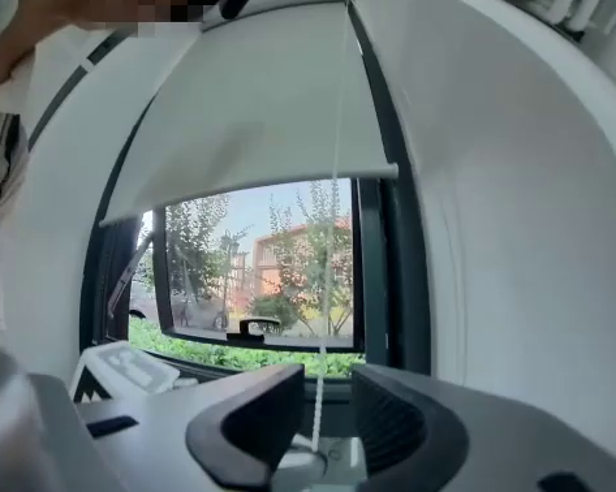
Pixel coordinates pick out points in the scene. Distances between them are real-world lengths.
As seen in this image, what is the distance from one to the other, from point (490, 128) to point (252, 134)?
369 mm

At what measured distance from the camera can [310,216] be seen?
52.2cm

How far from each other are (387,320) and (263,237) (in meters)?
0.396

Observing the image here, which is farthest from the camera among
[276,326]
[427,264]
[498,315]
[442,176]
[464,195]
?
[276,326]

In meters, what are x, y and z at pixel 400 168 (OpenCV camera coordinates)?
(0.140, -0.123, 0.277)

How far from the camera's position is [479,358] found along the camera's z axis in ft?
0.350

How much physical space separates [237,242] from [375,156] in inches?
16.76

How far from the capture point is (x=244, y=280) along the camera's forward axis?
54.4 cm

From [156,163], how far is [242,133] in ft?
0.740

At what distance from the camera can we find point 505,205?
0.092 meters

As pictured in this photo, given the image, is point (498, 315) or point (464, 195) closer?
point (498, 315)

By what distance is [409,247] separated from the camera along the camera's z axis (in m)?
0.241

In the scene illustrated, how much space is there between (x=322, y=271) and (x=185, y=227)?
18.22 inches

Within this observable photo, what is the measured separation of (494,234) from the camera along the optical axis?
0.105 m

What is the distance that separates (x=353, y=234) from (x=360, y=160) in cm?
20.9

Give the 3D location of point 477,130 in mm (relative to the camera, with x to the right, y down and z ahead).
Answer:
(129, -96, 113)

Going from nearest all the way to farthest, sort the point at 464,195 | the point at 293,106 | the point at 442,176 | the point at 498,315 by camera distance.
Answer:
the point at 498,315 → the point at 464,195 → the point at 442,176 → the point at 293,106

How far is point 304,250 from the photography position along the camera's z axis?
519mm

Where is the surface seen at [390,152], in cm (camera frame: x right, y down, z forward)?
(12.9, -15.4, 29.1)

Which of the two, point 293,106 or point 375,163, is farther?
point 293,106

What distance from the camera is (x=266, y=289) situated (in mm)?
529

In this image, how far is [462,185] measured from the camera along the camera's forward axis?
0.144 metres

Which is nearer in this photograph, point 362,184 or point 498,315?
point 498,315
